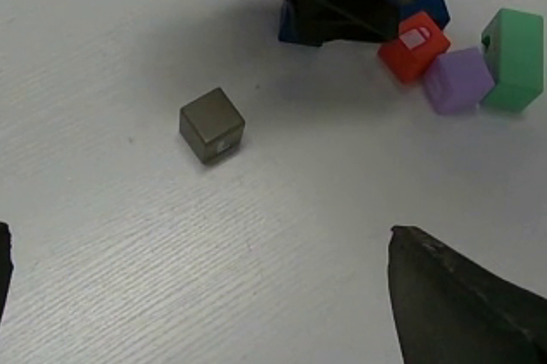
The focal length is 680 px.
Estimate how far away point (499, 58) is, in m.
0.435
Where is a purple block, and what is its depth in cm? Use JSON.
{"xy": [458, 80], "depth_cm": 42.4}
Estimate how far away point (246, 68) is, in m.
0.448
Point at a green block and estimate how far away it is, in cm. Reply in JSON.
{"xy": [515, 59], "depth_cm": 43.3}
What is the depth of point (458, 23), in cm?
47.5
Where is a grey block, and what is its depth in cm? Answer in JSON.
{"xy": [212, 124], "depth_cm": 39.7}
